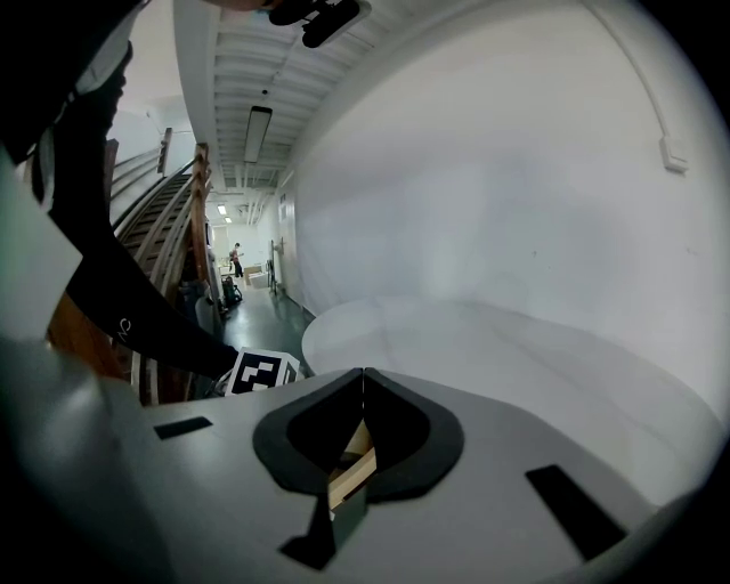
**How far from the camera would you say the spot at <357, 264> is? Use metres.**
1.095 m

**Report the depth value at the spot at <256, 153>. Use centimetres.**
149.7 cm

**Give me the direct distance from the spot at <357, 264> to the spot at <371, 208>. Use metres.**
0.354 m

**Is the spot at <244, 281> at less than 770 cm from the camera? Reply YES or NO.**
YES

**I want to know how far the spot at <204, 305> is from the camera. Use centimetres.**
108.8 cm

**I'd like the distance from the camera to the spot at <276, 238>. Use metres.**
2.875 m

